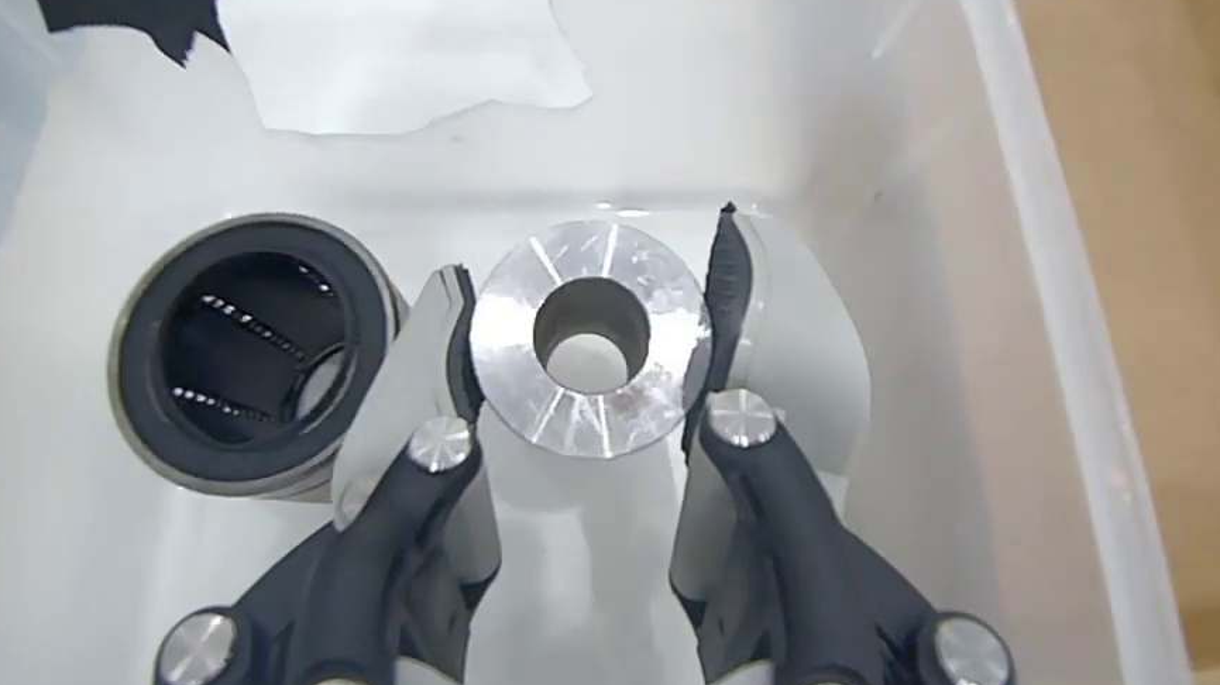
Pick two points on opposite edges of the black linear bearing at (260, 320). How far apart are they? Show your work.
Real size ≈ 5.1 cm
Edges: (181, 486), (310, 218)
Size in the image = √((310 - 181)² + (486 - 218)²) = 297 px
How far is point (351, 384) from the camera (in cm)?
11.5
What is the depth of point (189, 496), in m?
0.174
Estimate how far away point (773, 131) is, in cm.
17.8
